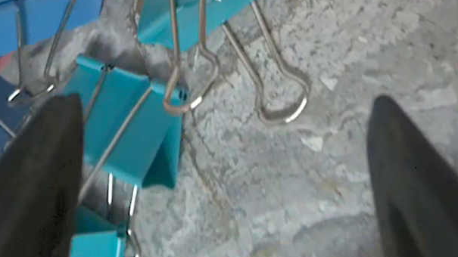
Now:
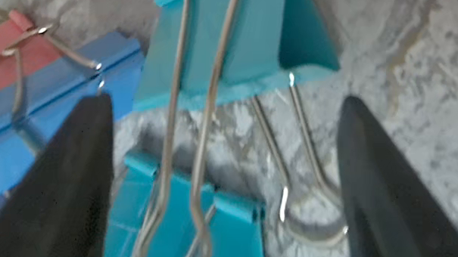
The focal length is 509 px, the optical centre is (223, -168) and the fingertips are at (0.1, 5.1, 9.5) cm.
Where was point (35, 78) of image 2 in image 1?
out of view
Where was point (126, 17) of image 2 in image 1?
out of view
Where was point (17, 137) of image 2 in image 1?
[15, 10]
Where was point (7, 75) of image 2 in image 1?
out of view
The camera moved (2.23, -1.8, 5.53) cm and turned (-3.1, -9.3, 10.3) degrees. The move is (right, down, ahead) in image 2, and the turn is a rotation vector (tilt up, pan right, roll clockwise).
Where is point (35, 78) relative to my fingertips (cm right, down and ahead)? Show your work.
In image 1: out of view, so can't triangulate
Depth by eye ≈ 15.5 cm
Right of the camera ≈ -5.7 cm
Down from the camera ≈ 7.0 cm
Offset = (right, down, depth) - fingertips = (-5.7, 7.0, 15.5) - (0.1, 5.1, 9.5) = (-5.8, 1.9, 6.0) cm
Between the fingers? no
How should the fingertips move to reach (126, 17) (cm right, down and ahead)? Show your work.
In image 1: out of view, so can't triangulate
Depth by eye ≈ 18.1 cm
Right of the camera ≈ -3.4 cm
Down from the camera ≈ 6.2 cm
Offset = (right, down, depth) - fingertips = (-3.4, 6.2, 18.1) - (0.1, 5.1, 9.5) = (-3.5, 1.1, 8.6) cm
Between the fingers? no
